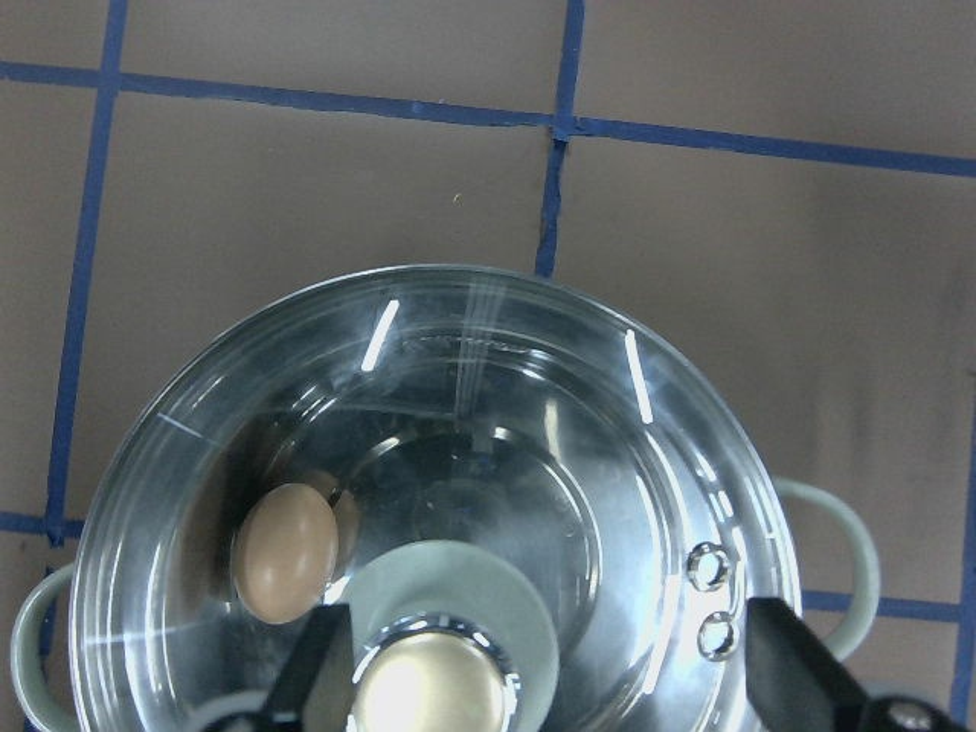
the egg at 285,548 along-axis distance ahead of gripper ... 5.3 inches.
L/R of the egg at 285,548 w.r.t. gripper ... Left.
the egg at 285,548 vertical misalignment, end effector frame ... 1.3 inches down.
